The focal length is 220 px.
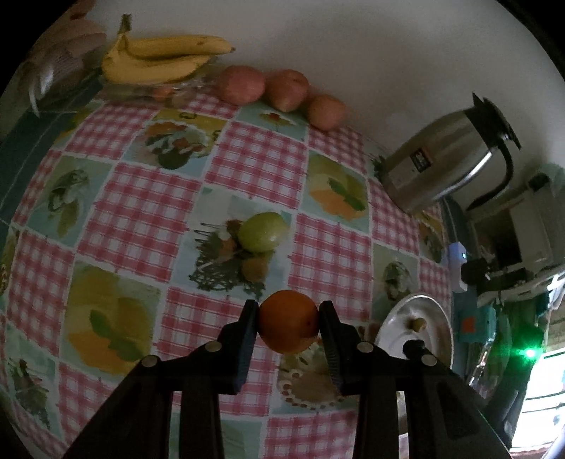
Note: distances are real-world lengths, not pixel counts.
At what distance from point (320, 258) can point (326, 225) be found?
0.047 meters

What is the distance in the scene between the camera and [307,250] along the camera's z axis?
10.26 inches

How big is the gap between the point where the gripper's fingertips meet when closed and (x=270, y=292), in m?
0.100

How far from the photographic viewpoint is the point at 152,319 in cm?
17.4

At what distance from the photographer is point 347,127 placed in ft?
1.260

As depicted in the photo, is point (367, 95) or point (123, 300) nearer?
point (123, 300)

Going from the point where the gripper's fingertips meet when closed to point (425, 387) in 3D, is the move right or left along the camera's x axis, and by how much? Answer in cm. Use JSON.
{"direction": "right", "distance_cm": 4.5}

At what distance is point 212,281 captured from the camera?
20.9cm

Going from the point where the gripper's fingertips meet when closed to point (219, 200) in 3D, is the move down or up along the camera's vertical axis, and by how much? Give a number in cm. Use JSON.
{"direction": "up", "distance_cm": 8.9}

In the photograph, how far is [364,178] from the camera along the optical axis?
13.69 inches

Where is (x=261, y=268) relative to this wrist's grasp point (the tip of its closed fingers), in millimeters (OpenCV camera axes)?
(-23, -15, 81)

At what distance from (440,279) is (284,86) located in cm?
46.1

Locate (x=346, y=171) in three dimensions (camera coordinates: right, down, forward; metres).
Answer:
(0.100, -0.126, 0.332)

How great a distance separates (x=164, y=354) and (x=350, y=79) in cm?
49.0

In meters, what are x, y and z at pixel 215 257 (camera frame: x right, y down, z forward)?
(-0.073, 0.010, 0.218)

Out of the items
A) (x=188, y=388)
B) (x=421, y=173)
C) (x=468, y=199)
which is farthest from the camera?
(x=468, y=199)

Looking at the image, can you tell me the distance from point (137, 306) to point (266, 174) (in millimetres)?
218

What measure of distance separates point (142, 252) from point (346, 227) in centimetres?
25.7

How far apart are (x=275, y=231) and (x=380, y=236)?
0.611 feet

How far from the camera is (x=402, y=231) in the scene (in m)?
0.345

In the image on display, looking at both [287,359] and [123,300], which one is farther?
[287,359]

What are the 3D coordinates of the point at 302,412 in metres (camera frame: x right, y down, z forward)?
(0.018, 0.188, 0.196)

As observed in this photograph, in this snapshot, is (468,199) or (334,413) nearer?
(334,413)

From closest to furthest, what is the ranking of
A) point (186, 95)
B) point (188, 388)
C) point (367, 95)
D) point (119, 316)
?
point (188, 388) → point (119, 316) → point (186, 95) → point (367, 95)

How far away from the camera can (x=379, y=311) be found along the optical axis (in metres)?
0.276

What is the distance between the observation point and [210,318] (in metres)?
0.198

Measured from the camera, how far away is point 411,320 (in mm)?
293
